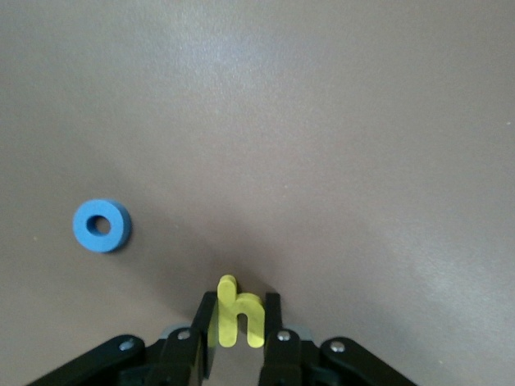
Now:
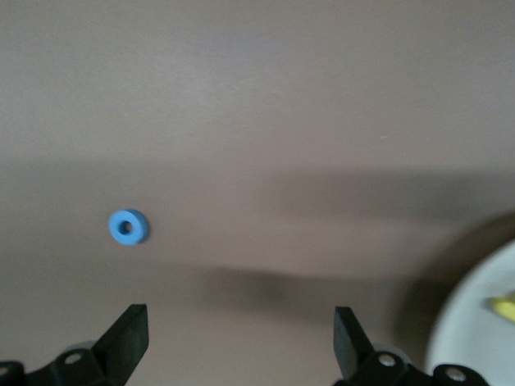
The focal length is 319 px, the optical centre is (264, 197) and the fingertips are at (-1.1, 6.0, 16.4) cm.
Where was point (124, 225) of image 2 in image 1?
[97, 222]
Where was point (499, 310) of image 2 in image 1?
out of view
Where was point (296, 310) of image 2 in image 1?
out of view
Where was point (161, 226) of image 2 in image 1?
[144, 238]
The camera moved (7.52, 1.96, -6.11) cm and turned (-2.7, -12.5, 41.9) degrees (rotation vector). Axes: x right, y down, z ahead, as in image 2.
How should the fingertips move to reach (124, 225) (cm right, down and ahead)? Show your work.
In image 1: (97, 222)
Lens distortion: small
Corrected for the turn = (97, 222) rotated by (2.7, 12.5, -41.9) degrees = (221, 280)
Parallax in x = 221 - 124 = 97 px
Pixels from centre = 221 - 264 = -43 px
Depth = (focal length * move right - pixels from centre * move ahead) / parallax = (319 * 7.52 - (-43) * (-6.11)) / 97 = (2398.88 - 262.73) / 97 = 2136.15 / 97 = 22.0 cm
Right of the camera = (x - centre x) * depth / focal length = (124 - 264) * 22.0 / 319 = -9.7 cm
Down from the camera = (y - centre y) * depth / focal length = (225 - 197) * 22.0 / 319 = 1.9 cm
Offset = (right, down, depth) - fingertips = (-9.7, 1.9, 22.0) - (-1.1, 6.0, 16.4) = (-8.6, -4.1, 5.6) cm
Between the fingers? no
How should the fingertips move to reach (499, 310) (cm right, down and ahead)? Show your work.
In image 1: out of view, so can't triangulate
Estimated depth ~ 19.3 cm
Right of the camera ~ 14.4 cm
Down from the camera ~ 6.9 cm
Offset = (right, down, depth) - fingertips = (14.4, 6.9, 19.3) - (-1.1, 6.0, 16.4) = (15.5, 0.9, 2.9) cm
Between the fingers? no
